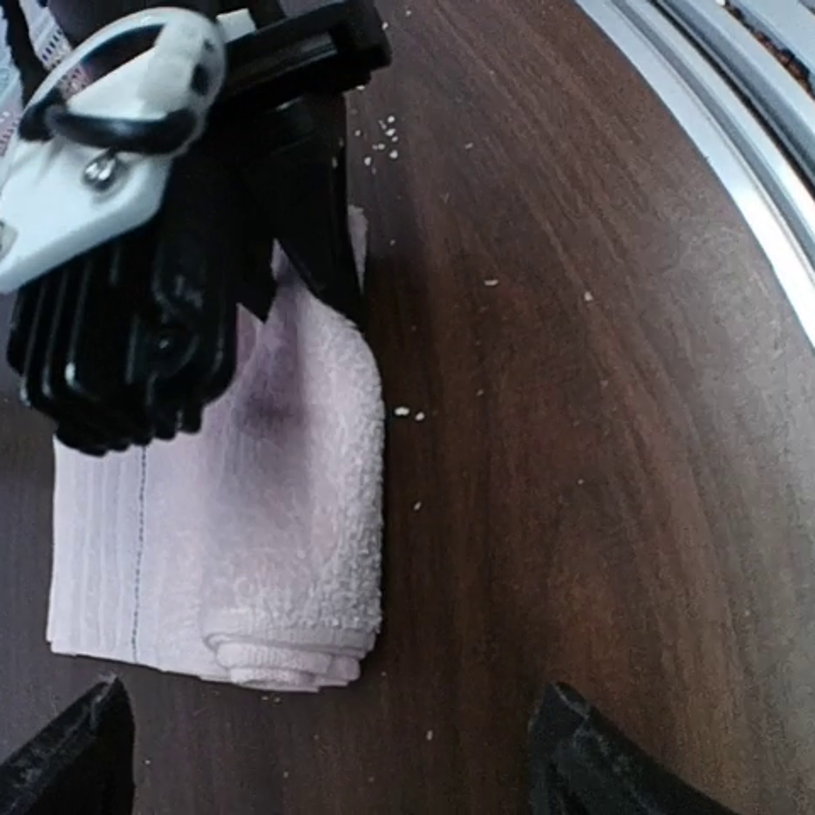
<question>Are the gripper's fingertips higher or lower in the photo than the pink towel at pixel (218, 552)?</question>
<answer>Lower.</answer>
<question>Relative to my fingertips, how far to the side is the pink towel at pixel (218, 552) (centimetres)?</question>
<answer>Left 3.0 cm.</answer>
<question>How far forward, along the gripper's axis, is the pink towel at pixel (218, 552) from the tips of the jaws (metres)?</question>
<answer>Roughly 0.055 m.</answer>
